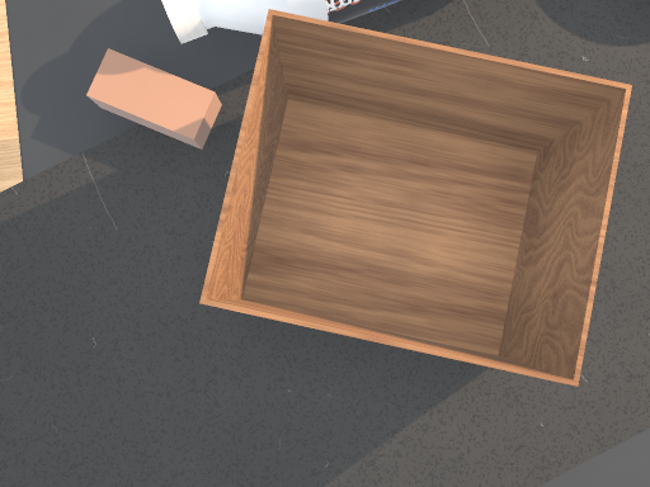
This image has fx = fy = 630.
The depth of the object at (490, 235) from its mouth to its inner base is 9.2cm.
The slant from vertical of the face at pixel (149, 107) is 90 deg.
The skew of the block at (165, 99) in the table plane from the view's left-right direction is 23 deg.
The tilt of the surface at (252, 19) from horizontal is 75 deg.
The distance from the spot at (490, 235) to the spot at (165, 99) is 16.7cm.
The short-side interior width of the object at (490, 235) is 10.1cm.
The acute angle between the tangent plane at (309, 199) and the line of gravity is 90 deg.
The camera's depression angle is 85 deg.
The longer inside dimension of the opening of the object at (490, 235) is 12.5cm.
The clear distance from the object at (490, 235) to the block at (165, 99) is 3.0cm.
